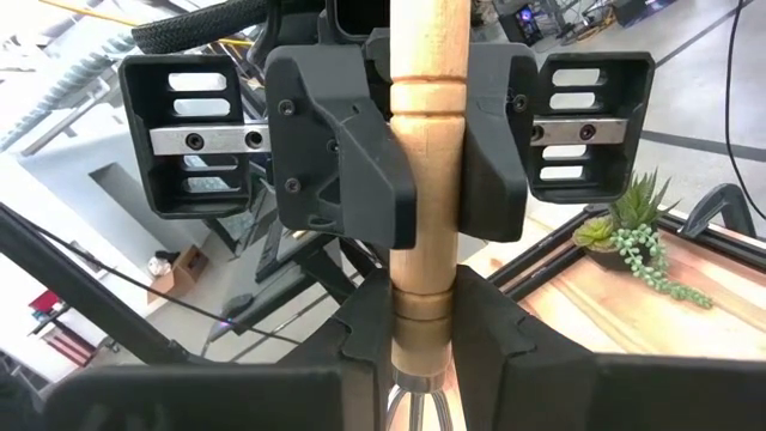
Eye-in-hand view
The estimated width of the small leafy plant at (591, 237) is 2.1 inches.
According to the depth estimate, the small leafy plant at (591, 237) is 22.1 inches from the camera.
